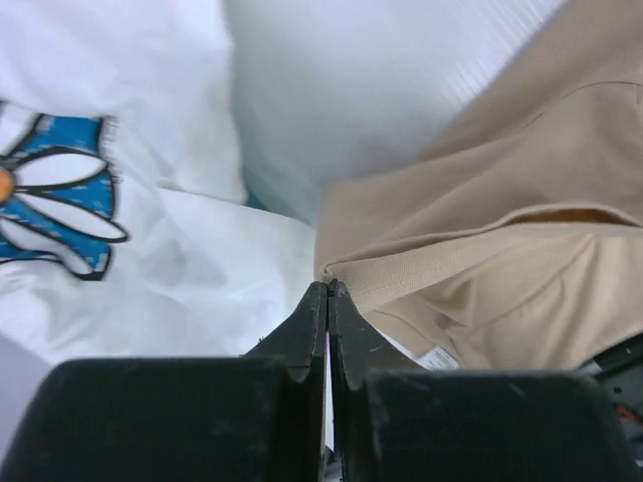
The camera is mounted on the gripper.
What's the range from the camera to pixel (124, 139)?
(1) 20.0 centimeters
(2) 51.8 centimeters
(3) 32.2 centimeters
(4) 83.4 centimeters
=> 3
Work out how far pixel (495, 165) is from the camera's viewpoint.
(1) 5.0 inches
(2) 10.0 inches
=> 2
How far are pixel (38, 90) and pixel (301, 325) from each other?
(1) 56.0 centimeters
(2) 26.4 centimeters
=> 2
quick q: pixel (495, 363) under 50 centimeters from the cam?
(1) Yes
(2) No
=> 1
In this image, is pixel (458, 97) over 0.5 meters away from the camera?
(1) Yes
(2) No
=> 2
